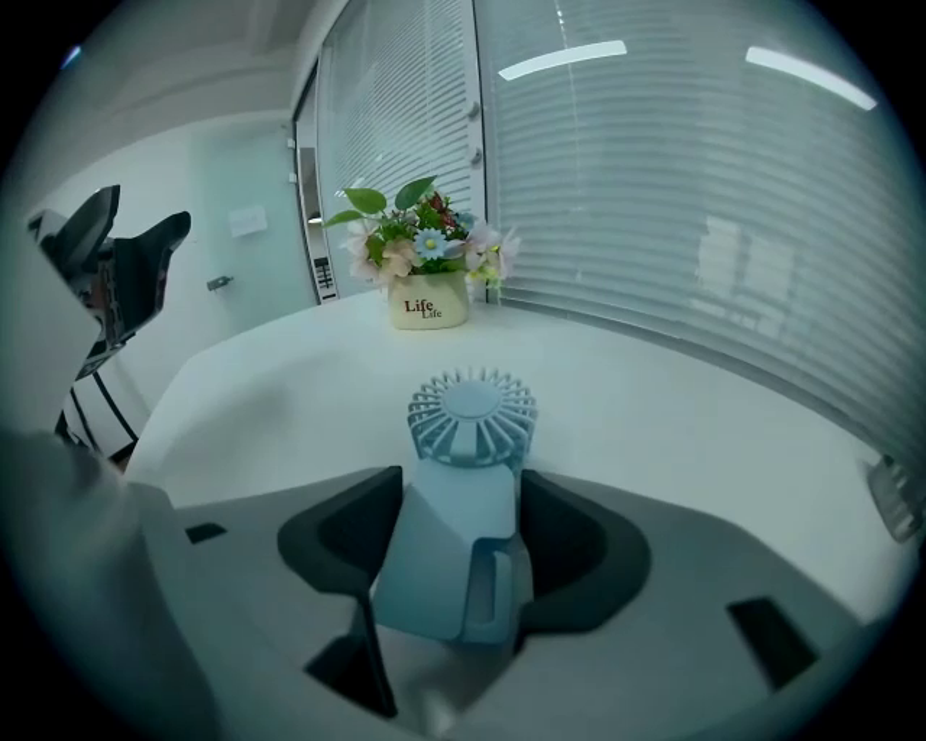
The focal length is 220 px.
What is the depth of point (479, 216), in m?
0.355
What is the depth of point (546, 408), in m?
0.162
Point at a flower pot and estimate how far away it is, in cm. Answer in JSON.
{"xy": [428, 290], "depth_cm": 27.7}
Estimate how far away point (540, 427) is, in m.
0.145
